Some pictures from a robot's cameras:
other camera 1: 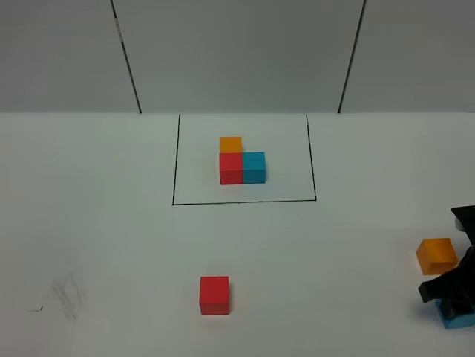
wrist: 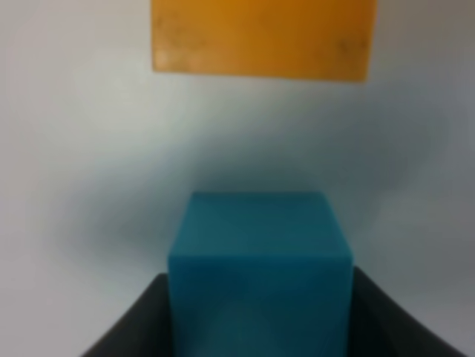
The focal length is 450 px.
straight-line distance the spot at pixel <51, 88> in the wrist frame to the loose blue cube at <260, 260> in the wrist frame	0.071 m
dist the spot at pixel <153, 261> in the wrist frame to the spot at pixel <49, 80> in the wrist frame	0.057 m
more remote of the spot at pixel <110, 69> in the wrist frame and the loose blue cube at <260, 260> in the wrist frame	the spot at pixel <110, 69> in the wrist frame
